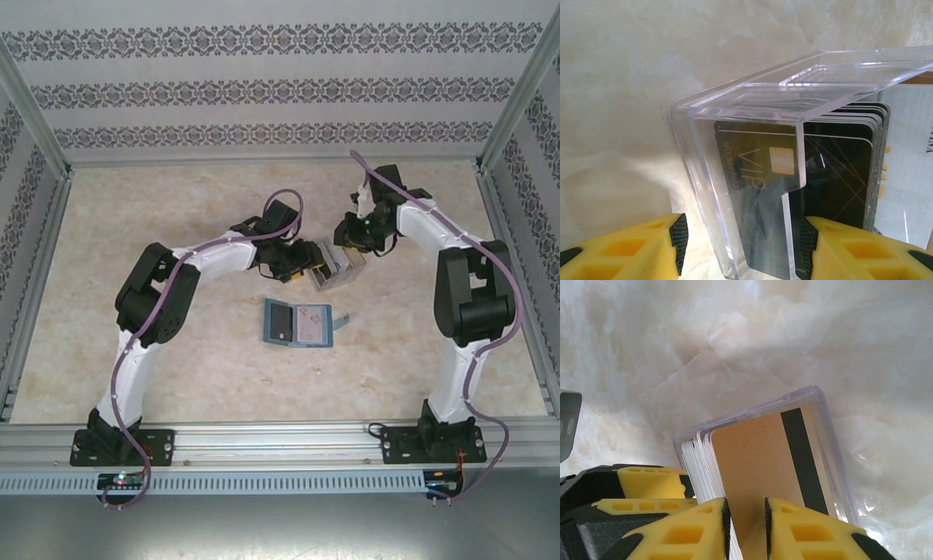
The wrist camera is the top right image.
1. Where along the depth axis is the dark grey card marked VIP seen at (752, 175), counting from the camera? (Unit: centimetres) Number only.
8.3
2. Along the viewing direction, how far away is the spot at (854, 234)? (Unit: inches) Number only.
2.8
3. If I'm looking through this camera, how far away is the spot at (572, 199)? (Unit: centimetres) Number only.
7.3
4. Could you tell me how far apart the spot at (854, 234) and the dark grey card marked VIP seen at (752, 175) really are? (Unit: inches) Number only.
1.5
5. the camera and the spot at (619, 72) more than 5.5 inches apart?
no
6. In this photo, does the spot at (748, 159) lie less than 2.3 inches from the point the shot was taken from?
no
